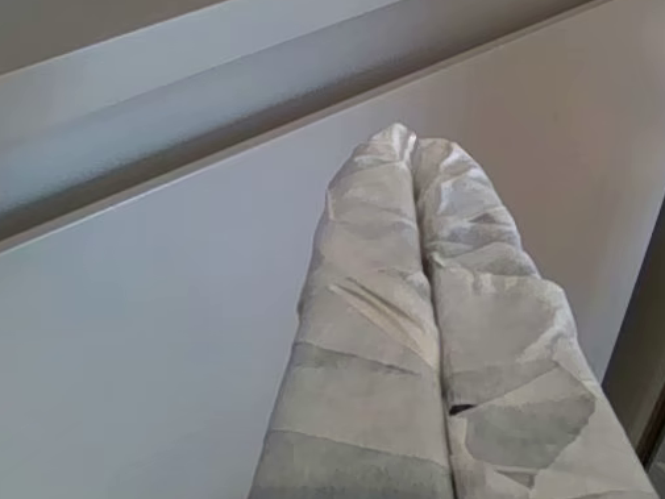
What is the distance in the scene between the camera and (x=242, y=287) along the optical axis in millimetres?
301

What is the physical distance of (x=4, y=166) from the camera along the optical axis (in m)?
0.223

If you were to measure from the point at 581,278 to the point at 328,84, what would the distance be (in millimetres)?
247

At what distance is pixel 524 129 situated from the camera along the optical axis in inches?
13.31

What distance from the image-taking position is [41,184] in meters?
0.232

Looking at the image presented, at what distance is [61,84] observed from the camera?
215mm

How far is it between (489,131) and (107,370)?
163 mm

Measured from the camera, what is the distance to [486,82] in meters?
0.303

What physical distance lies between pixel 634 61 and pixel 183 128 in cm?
20.3

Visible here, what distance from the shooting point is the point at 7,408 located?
27.1cm

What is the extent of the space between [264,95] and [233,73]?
0.014 metres

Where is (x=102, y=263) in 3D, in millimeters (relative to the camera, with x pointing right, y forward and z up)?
(-69, 257, -4)

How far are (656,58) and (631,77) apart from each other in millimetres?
14

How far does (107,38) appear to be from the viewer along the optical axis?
0.703 ft

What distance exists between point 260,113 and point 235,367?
109 millimetres

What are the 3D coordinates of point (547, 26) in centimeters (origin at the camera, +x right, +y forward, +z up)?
(7.8, 30.6, 8.0)

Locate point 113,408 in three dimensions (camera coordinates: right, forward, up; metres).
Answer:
(-0.075, 0.300, -0.055)

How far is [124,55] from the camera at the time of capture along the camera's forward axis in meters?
0.220
